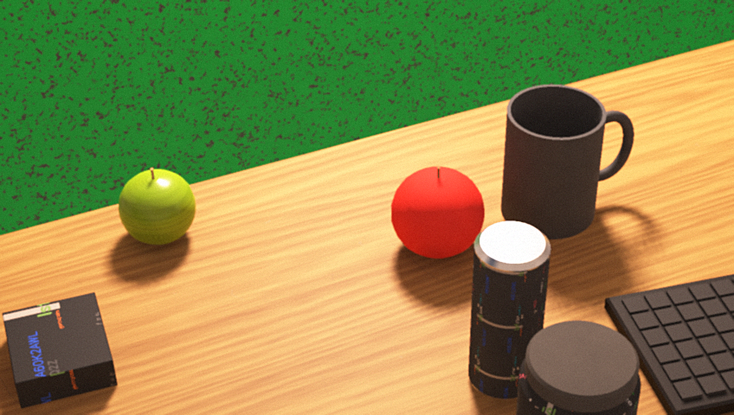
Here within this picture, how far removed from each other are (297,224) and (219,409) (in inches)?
8.78

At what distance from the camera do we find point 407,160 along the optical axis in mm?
1219

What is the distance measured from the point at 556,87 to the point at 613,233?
5.30 inches

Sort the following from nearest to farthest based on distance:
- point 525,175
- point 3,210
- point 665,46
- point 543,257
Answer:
point 543,257 → point 525,175 → point 3,210 → point 665,46

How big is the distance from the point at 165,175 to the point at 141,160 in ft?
1.600

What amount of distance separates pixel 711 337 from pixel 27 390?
0.515 m

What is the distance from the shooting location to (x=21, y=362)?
3.212ft

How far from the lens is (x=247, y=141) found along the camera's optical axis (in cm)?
163.3

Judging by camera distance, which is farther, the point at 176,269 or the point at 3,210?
the point at 3,210

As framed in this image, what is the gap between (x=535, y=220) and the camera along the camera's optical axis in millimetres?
1117

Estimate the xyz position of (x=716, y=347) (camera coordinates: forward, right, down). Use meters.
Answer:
(0.995, 0.264, 0.106)

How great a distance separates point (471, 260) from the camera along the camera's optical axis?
3.626 ft

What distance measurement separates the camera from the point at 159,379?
1000mm

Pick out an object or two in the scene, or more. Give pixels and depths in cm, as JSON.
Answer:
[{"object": "mug", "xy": [557, 167], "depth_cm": 107.8}, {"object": "box", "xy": [59, 350], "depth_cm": 98.9}]

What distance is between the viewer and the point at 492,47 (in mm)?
1710

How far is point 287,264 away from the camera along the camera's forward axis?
1.105 meters

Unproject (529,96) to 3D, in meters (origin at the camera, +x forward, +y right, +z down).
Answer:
(1.123, 0.139, -0.095)

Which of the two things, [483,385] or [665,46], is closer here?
[483,385]
